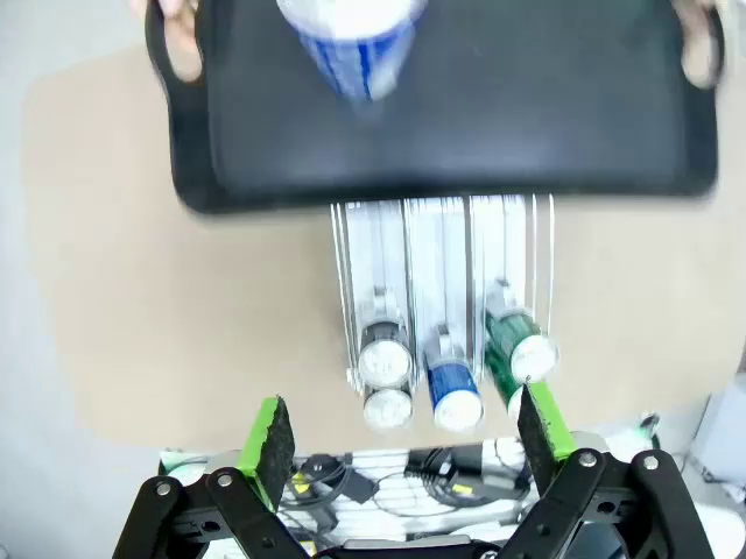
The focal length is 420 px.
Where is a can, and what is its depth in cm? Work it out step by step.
Position in the image: (387, 408)
Opposite edges: (363, 409), (412, 407)
Size in pixels = √((412 − 363)² + (409 − 407)²) = 49 px
Physical size ≈ 5.0 cm
Depth = focal length × physical size ÷ size in pixels = 420 × 5.0 ÷ 49 = 42.9 cm
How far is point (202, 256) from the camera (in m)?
0.506
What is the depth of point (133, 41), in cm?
42.5
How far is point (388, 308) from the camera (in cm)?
50.8
